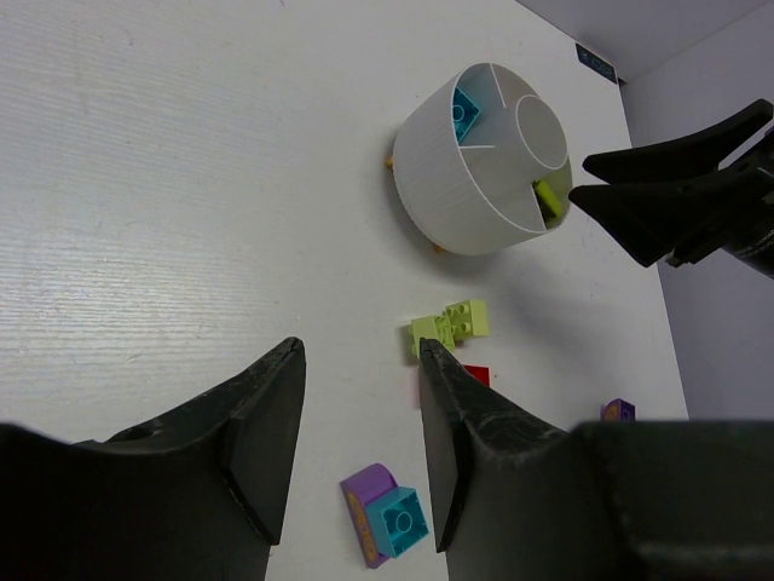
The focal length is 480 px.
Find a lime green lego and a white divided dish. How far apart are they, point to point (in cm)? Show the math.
Lime green lego: at (468, 315), depth ~ 40.3 cm
White divided dish: at (468, 196), depth ~ 34.9 cm
Offset across the image ~ 9.0 cm
Depth offset = 40.3 - 34.9 = 5.4 cm
Straight-line distance = sqrt(offset across the image**2 + depth offset**2) = sqrt(9.0**2 + 5.4**2) = 10.5 cm
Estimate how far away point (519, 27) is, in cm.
61.6
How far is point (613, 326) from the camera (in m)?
0.586
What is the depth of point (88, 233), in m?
0.277
